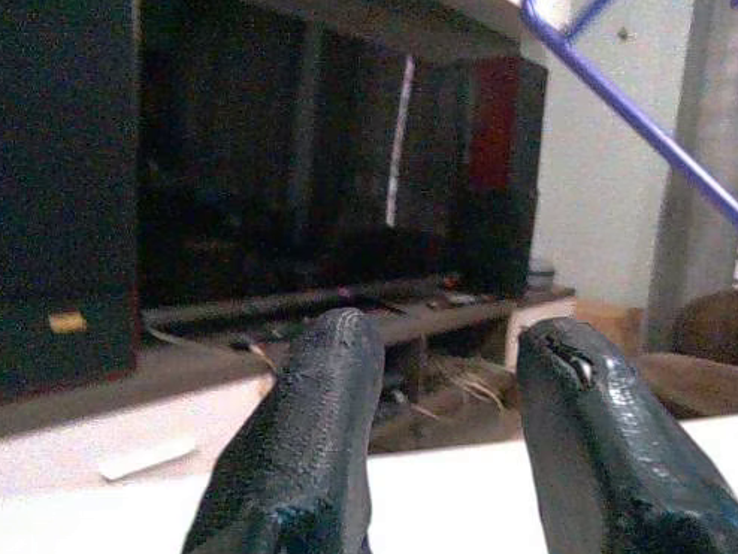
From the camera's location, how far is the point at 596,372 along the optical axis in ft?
0.25

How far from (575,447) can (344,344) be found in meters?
0.03

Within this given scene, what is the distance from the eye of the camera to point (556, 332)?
0.286 feet

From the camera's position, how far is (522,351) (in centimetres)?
9.4

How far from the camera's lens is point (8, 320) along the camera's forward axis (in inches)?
36.52

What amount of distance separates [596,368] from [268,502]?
4.4cm

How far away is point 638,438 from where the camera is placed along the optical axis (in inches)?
2.55

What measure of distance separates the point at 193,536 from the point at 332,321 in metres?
0.04

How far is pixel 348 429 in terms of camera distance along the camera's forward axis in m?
0.07

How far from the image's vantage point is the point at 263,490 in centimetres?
6.0

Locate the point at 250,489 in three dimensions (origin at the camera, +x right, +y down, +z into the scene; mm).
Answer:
(-12, 21, 61)

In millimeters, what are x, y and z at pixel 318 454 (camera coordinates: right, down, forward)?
(-5, 19, 64)

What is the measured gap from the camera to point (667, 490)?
5.9 centimetres

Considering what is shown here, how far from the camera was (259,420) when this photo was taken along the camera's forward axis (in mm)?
71

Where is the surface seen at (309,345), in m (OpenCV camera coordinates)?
(-0.008, 0.010, 0.085)
